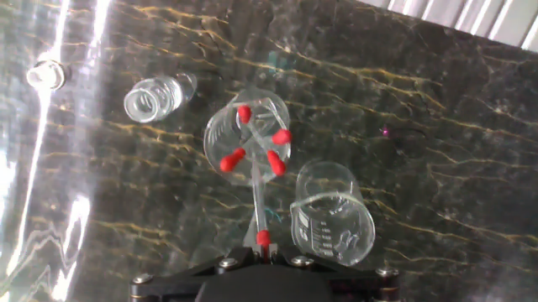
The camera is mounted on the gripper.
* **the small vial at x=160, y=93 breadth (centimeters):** 5
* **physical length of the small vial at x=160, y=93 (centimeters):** 8
